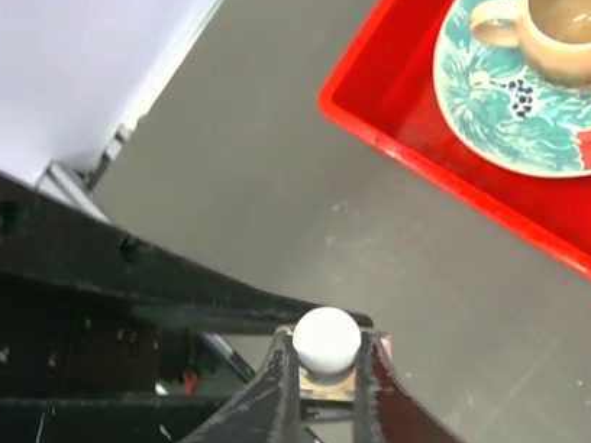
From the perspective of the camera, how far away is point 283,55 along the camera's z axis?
0.627 m

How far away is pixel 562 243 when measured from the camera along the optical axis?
15.17 inches

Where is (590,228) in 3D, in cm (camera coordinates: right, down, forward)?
(24.1, 0.5, 44.5)

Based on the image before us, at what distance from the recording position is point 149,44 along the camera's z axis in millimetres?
740

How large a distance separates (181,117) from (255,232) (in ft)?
0.574

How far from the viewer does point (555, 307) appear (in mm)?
447

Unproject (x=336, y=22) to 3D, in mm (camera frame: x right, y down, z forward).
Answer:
(44, -206, 605)

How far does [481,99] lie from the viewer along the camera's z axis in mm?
494

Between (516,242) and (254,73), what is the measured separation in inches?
13.29

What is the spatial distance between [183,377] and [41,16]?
40.5 centimetres

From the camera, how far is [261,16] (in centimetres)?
65.2

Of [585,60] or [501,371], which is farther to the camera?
[501,371]

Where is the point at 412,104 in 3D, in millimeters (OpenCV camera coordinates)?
(111, -110, 541)

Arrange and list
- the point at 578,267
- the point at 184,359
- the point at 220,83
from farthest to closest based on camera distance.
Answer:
the point at 220,83 > the point at 184,359 > the point at 578,267

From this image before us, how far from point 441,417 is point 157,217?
38.0cm

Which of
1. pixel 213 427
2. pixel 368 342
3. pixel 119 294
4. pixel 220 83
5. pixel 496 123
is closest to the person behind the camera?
pixel 213 427

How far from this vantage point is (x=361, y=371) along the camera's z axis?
0.113 m

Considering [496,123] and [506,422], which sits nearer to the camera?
[506,422]

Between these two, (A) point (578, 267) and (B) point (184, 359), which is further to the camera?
(B) point (184, 359)

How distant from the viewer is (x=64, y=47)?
671 millimetres

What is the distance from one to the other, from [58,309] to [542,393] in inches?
15.80

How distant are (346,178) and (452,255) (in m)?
0.131

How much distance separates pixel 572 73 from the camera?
40.5 cm
